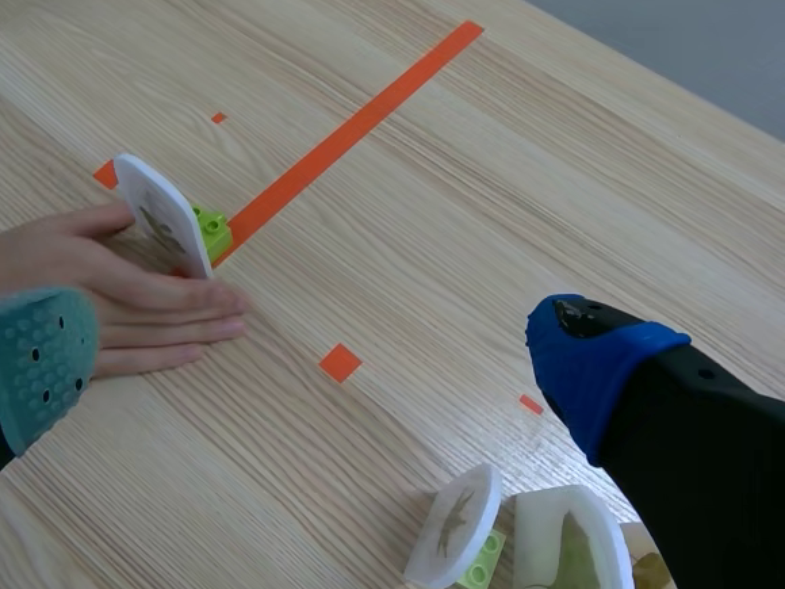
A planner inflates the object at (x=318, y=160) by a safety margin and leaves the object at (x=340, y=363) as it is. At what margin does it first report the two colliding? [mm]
98
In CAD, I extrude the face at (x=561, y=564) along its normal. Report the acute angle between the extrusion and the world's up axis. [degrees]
84
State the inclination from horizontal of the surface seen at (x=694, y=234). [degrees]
0
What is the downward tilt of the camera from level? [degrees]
63
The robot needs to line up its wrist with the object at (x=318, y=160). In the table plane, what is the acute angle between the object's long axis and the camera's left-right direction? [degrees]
52
